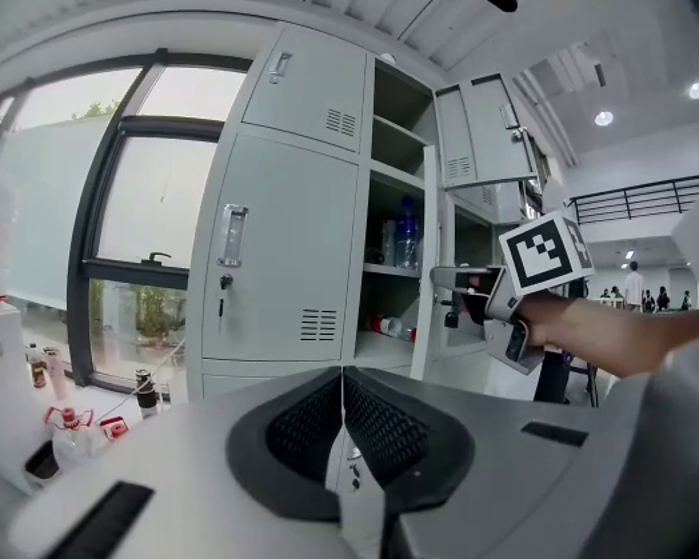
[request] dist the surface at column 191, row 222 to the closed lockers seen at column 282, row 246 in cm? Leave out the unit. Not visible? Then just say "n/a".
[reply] 89.7
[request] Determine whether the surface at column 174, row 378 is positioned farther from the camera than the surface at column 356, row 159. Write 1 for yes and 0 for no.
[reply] 1
